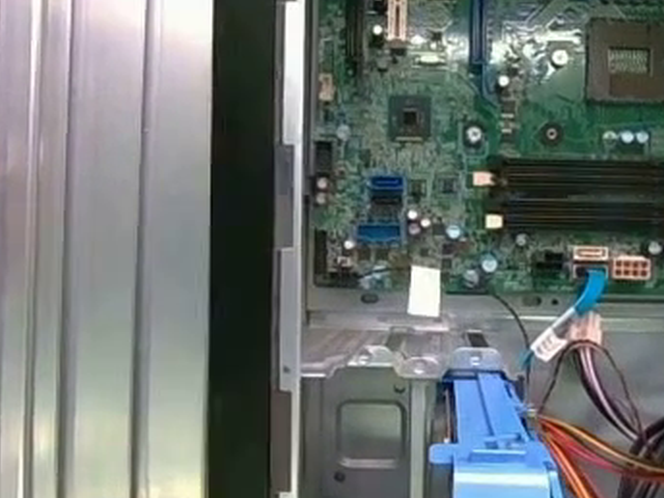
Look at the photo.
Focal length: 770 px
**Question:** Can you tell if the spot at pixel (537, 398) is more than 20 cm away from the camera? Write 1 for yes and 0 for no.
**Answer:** 1

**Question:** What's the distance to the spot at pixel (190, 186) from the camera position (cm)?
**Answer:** 41.8 cm

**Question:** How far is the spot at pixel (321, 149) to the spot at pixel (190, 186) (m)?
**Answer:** 0.079 m

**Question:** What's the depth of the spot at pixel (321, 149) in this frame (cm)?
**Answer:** 38.3 cm

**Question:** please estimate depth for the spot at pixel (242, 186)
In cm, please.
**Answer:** 23.6 cm

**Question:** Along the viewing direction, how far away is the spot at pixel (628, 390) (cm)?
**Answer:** 37.7 cm

